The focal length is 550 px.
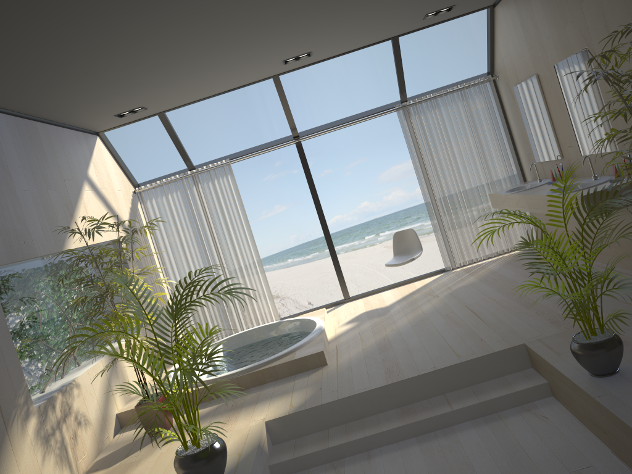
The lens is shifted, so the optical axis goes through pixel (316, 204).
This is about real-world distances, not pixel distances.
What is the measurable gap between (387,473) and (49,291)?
113 inches

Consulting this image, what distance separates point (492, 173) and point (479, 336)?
9.61 feet

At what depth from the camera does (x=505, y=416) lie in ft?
10.9

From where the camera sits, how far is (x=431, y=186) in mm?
6508

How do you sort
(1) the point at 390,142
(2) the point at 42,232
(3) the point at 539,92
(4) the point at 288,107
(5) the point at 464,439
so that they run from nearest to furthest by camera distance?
(5) the point at 464,439 < (2) the point at 42,232 < (3) the point at 539,92 < (4) the point at 288,107 < (1) the point at 390,142

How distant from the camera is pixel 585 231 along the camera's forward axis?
2.97 metres

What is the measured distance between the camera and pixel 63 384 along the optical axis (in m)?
4.05

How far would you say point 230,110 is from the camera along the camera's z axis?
54.8 feet

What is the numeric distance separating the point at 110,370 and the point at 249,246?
232cm

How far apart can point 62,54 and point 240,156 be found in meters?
3.18

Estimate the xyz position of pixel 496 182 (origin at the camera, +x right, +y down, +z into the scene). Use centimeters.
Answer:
(216, -26, 653)

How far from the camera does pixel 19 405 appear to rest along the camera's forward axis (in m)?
3.44

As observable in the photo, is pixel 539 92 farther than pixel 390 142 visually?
No

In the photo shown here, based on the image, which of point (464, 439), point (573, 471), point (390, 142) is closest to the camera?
point (573, 471)

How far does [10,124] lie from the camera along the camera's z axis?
435cm

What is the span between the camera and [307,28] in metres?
4.70

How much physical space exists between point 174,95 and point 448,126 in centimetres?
318

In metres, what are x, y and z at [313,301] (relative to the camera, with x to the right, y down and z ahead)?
(-0.07, 3.01, 16.91)

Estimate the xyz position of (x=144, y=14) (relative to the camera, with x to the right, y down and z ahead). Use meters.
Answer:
(-1.06, -1.17, 3.38)

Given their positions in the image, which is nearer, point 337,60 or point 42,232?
point 42,232

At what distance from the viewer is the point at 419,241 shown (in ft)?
20.5

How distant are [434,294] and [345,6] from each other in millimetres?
3044
